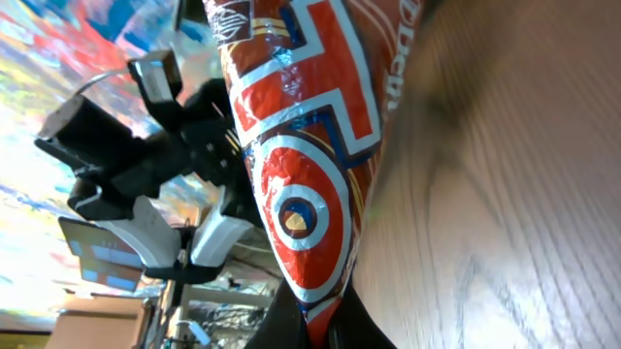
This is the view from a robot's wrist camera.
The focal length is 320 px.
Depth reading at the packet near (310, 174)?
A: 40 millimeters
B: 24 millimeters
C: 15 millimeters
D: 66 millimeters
D: 66 millimeters
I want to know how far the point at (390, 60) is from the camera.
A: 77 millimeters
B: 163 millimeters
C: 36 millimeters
A: 77 millimeters
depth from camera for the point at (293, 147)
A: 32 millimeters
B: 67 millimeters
B: 67 millimeters
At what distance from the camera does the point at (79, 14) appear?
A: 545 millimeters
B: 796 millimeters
B: 796 millimeters
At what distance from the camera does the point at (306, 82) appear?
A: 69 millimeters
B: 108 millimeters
A: 69 millimeters
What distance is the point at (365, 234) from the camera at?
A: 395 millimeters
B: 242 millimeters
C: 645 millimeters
A: 395 millimeters
